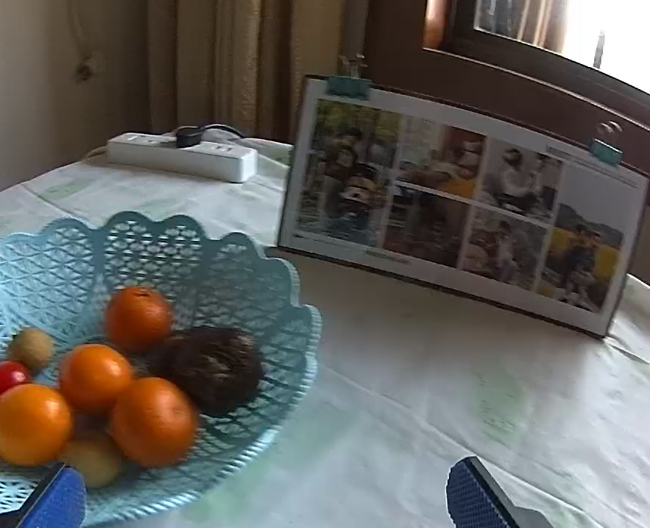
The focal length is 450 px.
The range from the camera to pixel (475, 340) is 30 centimetres.
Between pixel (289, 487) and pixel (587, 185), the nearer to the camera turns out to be pixel (289, 487).
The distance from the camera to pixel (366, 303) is 32 centimetres.
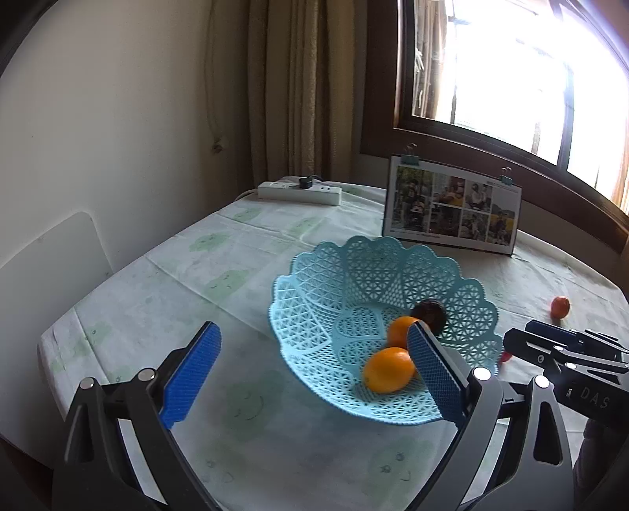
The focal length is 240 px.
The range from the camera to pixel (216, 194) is 78 centimetres.
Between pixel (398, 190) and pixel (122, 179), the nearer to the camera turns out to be pixel (398, 190).
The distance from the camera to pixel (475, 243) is 38 centimetres.
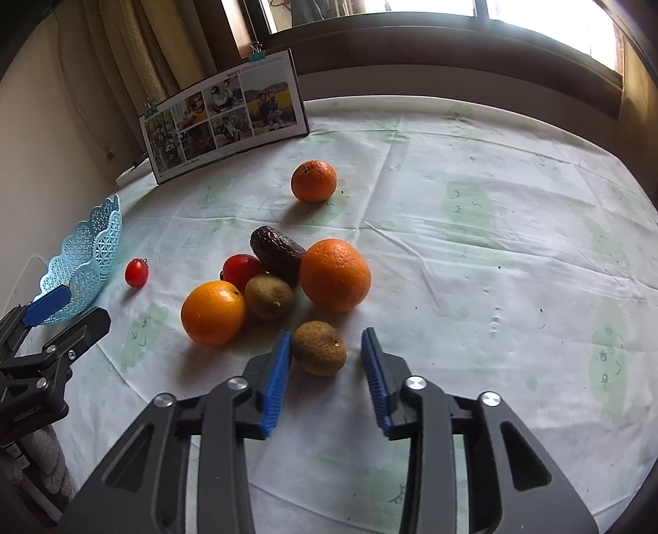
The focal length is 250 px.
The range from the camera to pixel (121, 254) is 25 centimetres.
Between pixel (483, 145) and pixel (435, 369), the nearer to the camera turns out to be pixel (435, 369).
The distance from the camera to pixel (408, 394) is 7 centimetres.
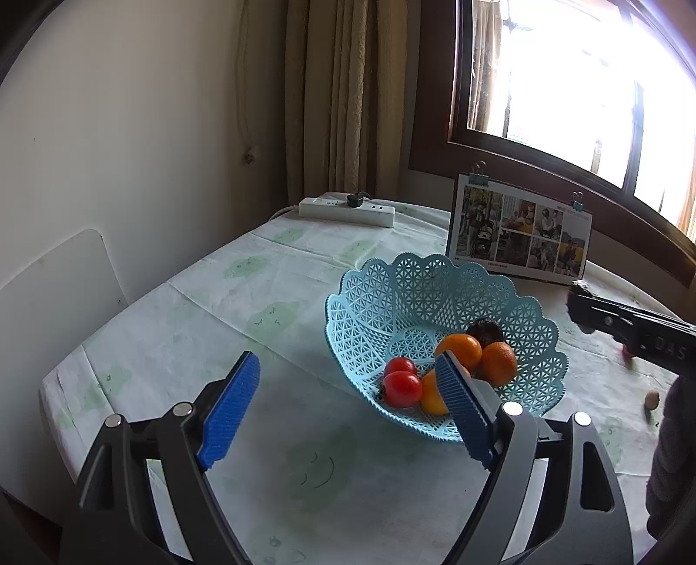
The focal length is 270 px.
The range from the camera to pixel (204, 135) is 54 centimetres.
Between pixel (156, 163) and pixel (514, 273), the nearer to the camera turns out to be pixel (514, 273).
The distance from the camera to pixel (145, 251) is 50 centimetres.
